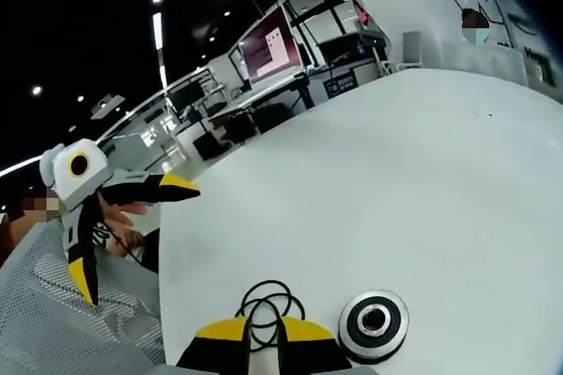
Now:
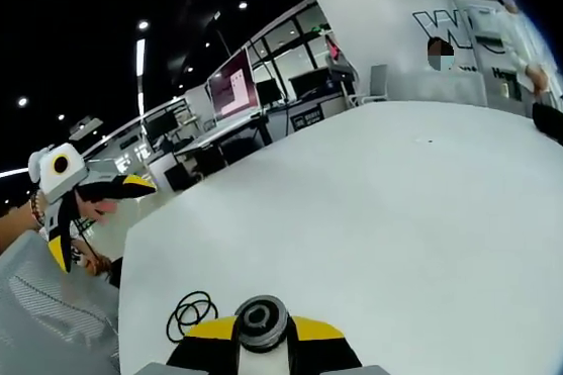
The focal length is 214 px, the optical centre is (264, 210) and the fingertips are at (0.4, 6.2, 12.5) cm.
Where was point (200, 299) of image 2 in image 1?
[275, 292]
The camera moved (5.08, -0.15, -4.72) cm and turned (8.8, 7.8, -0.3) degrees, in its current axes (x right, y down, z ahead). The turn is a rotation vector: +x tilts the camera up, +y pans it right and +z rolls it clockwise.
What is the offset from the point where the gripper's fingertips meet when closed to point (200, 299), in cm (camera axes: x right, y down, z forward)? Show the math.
Same point in image 1: (275, 292)
Lens distortion: too large to triangulate
Depth by eye: about 19.8 cm
Right of the camera: about -6.6 cm
Down from the camera: about 9.2 cm
Offset = (right, down, depth) - fingertips = (-6.6, 9.2, 19.8) - (0.4, 6.2, 12.5) = (-7.0, 3.0, 7.3) cm
Would the fingertips close on that exact spot? no
